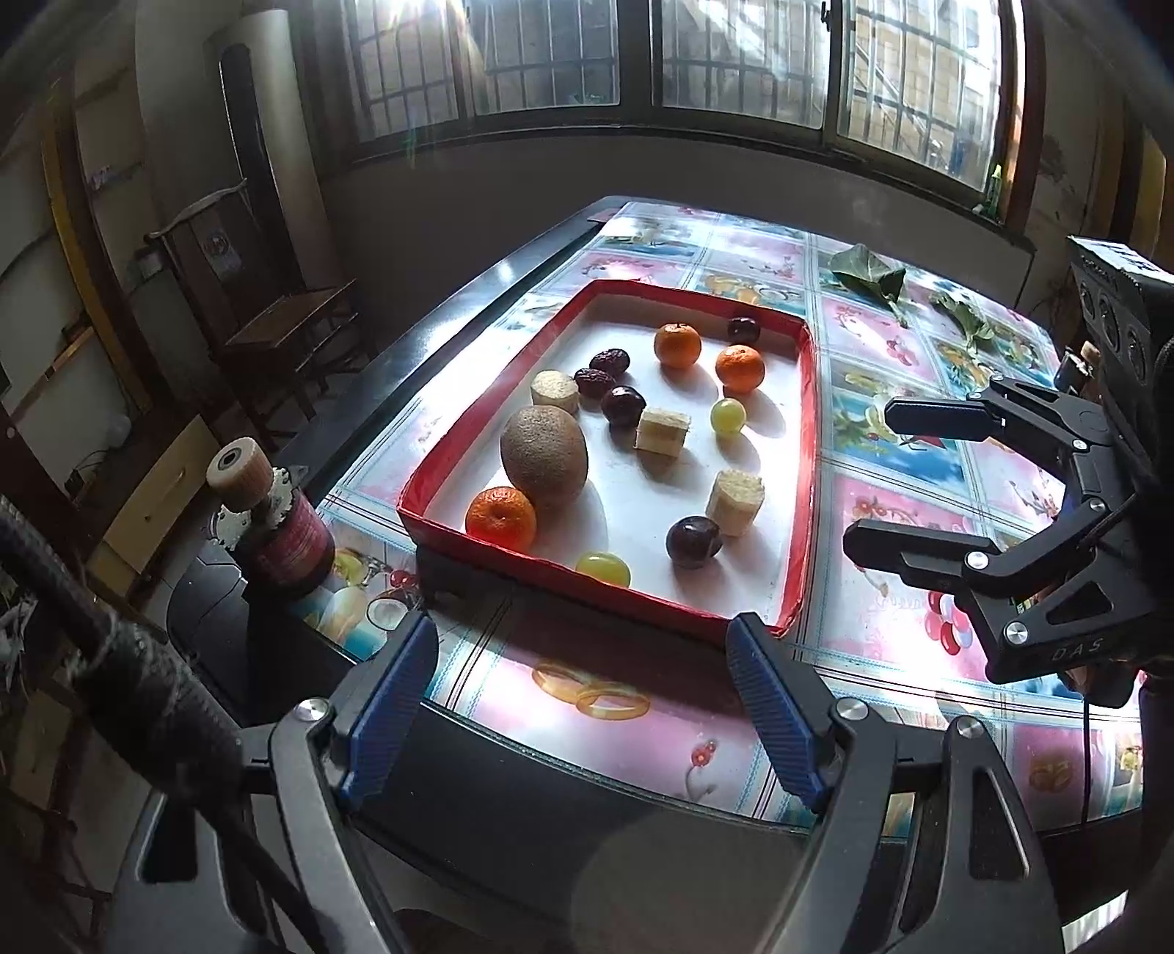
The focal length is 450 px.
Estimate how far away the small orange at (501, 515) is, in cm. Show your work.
Physical size ~ 3.4 cm
Endpoints: (470, 505), (536, 526)
Size in the image = sqrt((536 - 470)**2 + (526 - 505)**2) = 69 px
Depth = focal length * physical size / size in the image = 450 * 3.4 / 69 = 22.2 cm
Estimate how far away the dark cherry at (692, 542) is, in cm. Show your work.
Physical size ~ 2.8 cm
Endpoints: (665, 542), (721, 542)
Size in the image = 721 - 665 = 56 px
Depth = focal length * physical size / size in the image = 450 * 2.8 / 56 = 22.5 cm
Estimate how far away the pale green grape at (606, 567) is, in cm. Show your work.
Physical size ~ 2.5 cm
Endpoints: (579, 559), (630, 574)
Size in the image = sqrt((630 - 579)**2 + (574 - 559)**2) = 53 px
Depth = focal length * physical size / size in the image = 450 * 2.5 / 53 = 21.2 cm
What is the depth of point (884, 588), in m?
0.209
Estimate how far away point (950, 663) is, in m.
0.173
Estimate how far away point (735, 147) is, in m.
0.972
